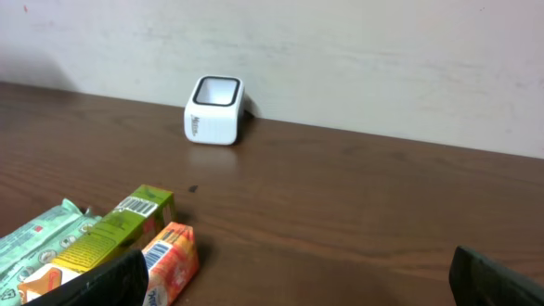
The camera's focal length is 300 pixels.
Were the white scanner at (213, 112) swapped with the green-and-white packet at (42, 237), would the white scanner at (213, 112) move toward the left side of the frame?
Yes.
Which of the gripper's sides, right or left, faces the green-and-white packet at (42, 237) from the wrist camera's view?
Left.
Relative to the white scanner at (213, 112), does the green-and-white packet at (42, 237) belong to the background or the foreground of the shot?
The foreground.
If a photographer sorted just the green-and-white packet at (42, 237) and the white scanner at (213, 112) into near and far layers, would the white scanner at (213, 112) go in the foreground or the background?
The background.
